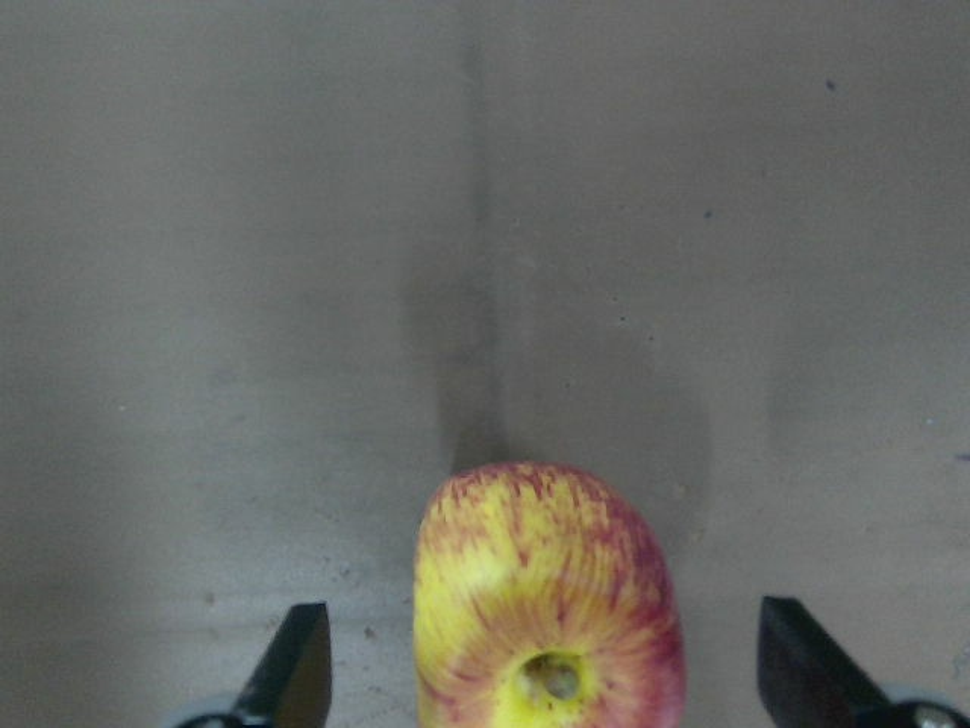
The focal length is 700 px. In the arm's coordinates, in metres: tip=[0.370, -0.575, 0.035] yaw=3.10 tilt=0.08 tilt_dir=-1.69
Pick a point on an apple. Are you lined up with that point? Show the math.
Apple: at (547, 622)
Where the gripper would land: (540, 619)
Offset right in the picture ≈ 0.000 m
Offset up in the picture ≈ 0.009 m
Picture right, in the arm's axes = (cos(yaw), sin(yaw)) = (cos(3.10), sin(3.10)) = (-0.999, 0.042)
Picture up, in the arm's axes = (-sin(yaw), cos(yaw)) = (-0.042, -0.999)
Move = offset right × picture right + offset up × picture up = 0.000 × (-0.999, 0.042) + 0.009 × (-0.042, -0.999) = (0.000, -0.009) m
Target = tip + move = (0.370, -0.575) + (0.000, -0.009) = (0.370, -0.584) m
Length of the move = √(0.000² + (-0.009)²) = 0.009 m
Lined up (within 0.02 m)? 0.009 < 0.02, so yes
